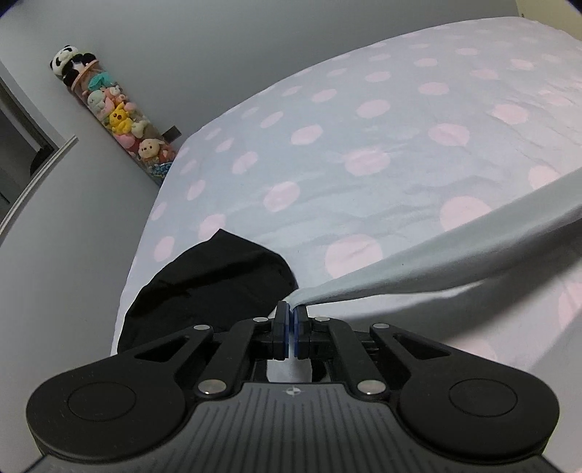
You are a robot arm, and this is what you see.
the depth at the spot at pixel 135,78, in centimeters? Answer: 135cm.
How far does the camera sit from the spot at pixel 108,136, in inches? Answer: 58in.
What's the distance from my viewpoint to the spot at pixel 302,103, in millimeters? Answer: 631mm.
